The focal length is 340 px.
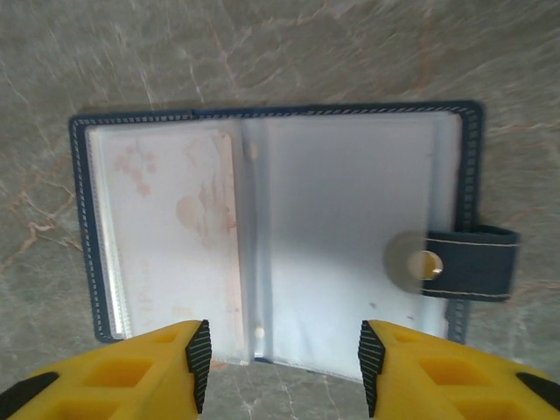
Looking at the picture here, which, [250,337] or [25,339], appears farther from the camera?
[25,339]

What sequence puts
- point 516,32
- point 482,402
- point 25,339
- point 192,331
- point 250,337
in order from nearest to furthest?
1. point 482,402
2. point 192,331
3. point 516,32
4. point 250,337
5. point 25,339

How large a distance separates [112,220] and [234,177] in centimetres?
5.9

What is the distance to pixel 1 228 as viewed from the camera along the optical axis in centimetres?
16.8

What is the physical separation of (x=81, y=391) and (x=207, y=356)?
0.038m

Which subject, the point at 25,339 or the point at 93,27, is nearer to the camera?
the point at 93,27

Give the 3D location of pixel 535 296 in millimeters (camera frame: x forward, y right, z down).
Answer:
(118, 88, 31)

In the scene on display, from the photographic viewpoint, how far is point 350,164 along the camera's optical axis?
0.117m

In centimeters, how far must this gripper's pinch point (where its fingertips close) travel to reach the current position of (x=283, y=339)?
4.2

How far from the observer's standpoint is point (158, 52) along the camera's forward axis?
13.4 centimetres

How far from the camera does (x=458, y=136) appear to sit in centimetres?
11.5

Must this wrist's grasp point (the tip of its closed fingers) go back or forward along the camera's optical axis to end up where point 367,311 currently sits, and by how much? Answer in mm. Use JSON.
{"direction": "forward", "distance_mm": 28}

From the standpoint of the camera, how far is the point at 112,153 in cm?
13.5

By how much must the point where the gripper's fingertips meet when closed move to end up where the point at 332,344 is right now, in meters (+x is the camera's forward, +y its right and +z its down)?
(0.034, 0.018, 0.016)

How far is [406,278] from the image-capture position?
0.113 metres

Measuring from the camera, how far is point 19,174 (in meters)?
0.160

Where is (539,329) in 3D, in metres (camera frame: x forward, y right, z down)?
(0.120, 0.091, 0.043)

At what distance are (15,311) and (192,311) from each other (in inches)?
4.31

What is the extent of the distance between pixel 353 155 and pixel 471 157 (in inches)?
1.50

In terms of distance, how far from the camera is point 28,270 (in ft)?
0.554

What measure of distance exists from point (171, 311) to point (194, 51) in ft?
0.342

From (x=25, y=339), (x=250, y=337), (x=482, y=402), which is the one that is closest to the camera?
(x=482, y=402)

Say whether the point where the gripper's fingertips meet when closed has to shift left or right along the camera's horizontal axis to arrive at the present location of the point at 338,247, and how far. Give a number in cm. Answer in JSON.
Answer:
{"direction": "right", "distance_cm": 1.9}

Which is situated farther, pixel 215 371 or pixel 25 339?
pixel 25 339

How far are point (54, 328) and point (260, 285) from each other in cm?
11.9

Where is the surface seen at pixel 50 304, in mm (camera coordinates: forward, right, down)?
(169, -117, 49)

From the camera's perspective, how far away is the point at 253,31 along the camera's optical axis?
0.124 meters
